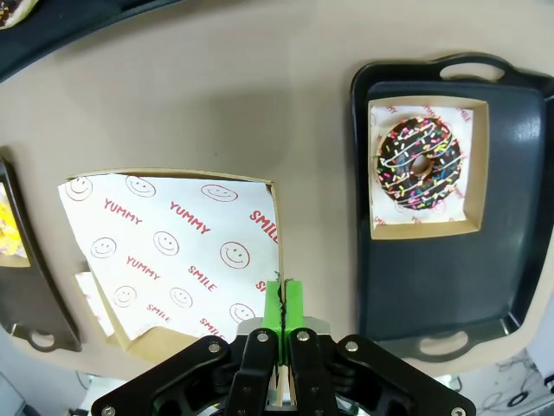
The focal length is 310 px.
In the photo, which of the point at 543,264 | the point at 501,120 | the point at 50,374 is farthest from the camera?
the point at 50,374

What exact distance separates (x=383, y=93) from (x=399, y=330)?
0.321 m

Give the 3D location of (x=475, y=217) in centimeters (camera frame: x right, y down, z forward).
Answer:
(21.9, 0.2, 30.7)

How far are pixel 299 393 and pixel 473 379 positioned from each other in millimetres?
2321

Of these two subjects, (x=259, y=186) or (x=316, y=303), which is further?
(x=316, y=303)

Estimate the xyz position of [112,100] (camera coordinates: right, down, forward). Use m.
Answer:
(-0.196, -0.134, 0.314)

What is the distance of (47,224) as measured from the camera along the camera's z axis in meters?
0.387

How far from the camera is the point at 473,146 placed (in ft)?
0.954

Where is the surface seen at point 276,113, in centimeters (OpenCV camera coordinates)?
(-0.5, -10.5, 31.1)

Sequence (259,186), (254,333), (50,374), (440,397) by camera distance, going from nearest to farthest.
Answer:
(440,397), (254,333), (259,186), (50,374)

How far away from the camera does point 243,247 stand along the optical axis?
0.160 metres

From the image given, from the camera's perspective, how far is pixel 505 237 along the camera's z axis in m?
0.347

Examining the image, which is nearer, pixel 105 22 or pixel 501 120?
pixel 105 22

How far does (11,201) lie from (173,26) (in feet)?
1.147

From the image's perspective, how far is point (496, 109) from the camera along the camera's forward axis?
288mm

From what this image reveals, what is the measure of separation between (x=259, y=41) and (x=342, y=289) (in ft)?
1.009

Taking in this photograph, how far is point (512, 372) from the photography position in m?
1.638

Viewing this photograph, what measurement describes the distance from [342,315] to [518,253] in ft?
0.897

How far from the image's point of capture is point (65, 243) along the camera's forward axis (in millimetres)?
397

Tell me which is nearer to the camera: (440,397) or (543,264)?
(440,397)

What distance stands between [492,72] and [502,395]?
2.660 metres

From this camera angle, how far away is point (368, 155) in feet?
0.955

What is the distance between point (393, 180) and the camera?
0.942ft
